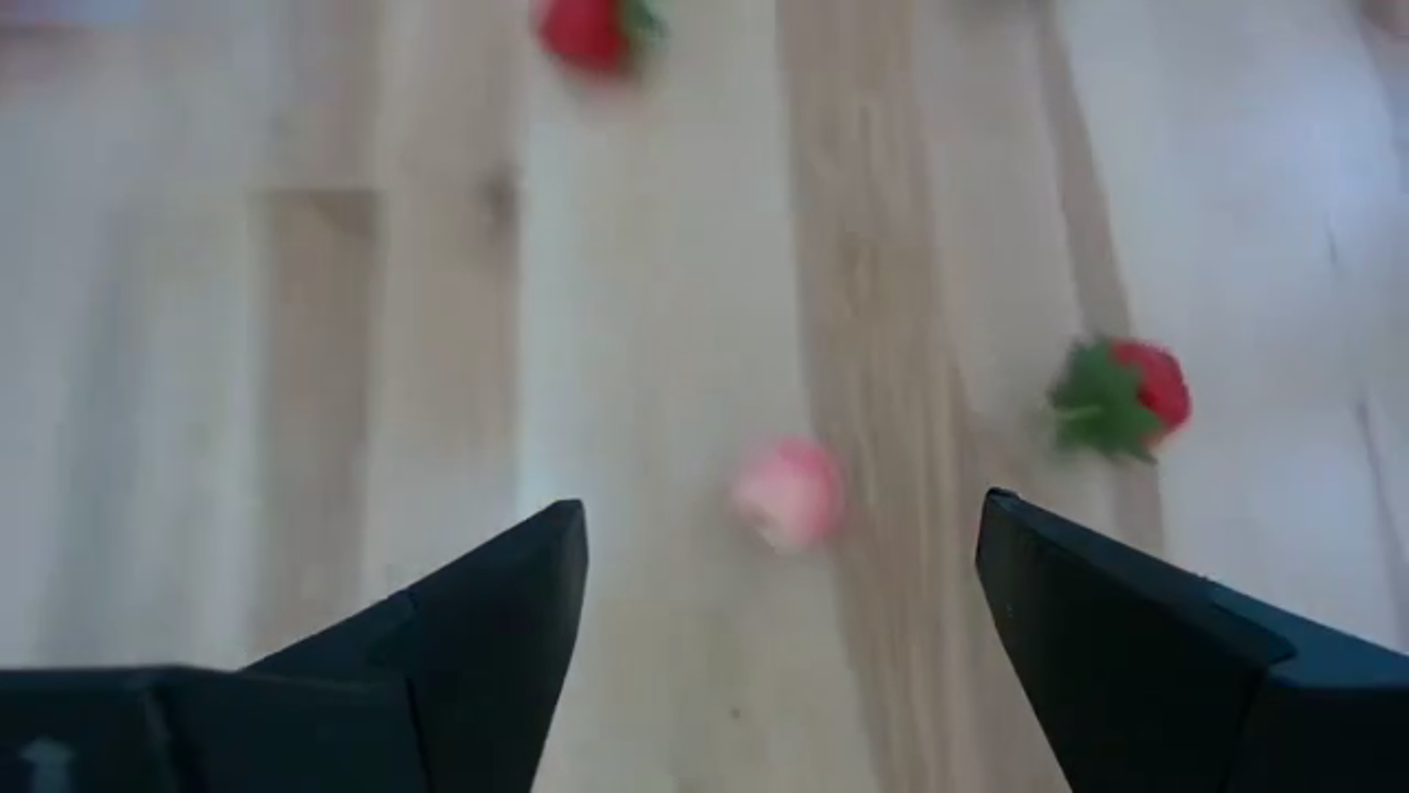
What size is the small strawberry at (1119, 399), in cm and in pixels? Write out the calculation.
Real size ≈ 3.3 cm
Edges: (1119, 340), (1119, 454)
Size in the image = 454 - 340 = 114 px
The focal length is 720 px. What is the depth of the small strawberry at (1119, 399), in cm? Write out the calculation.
Distance = focal length × real size / size in the image = 720 × 3.3 / 114 = 20.8 cm
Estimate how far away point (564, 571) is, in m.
0.094
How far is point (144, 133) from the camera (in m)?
0.228
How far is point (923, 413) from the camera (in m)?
0.218
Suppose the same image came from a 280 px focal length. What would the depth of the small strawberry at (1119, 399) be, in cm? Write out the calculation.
Distance = focal length × real size / size in the image = 280 × 3.3 / 114 = 8.1 cm
